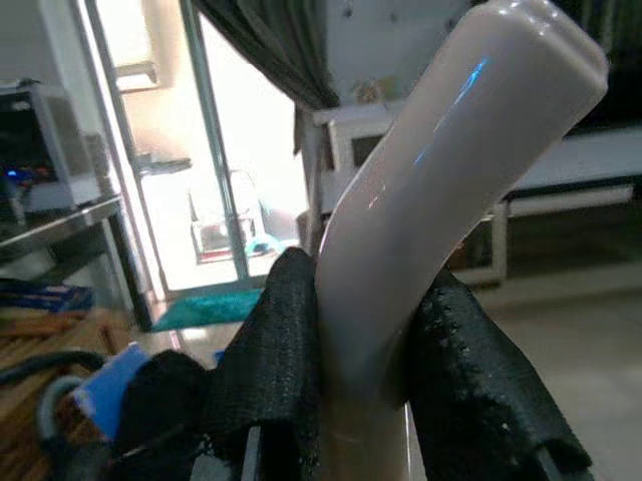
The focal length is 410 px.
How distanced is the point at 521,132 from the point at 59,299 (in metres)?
1.45

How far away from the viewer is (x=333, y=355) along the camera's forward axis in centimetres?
7.5

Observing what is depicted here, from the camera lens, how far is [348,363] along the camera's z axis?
0.07 metres

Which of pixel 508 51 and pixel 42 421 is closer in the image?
pixel 508 51

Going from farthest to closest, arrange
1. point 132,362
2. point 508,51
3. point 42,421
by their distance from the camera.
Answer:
point 132,362 > point 42,421 > point 508,51

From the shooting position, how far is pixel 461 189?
2.64 inches

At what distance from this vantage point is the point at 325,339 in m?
0.07

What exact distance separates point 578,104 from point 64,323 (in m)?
1.20

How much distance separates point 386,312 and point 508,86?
0.134 feet

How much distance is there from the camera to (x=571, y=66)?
2.45 inches

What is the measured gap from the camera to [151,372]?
3.049 feet

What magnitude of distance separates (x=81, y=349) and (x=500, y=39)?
1.08 meters

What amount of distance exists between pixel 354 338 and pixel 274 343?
19mm

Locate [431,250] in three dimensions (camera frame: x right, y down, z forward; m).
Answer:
(0.019, 0.003, 0.069)

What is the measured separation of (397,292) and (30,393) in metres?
1.00

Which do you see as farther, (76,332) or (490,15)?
(76,332)

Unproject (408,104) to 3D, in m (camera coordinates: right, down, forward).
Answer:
(0.015, -0.023, 0.072)

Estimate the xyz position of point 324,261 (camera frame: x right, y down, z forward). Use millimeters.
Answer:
(0, 5, 74)

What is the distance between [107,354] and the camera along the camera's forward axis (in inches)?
41.82

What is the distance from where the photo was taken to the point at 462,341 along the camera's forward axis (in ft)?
0.21

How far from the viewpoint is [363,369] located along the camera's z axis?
0.07m

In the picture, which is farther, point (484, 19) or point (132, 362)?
point (132, 362)

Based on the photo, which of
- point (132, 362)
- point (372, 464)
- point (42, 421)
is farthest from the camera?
point (132, 362)
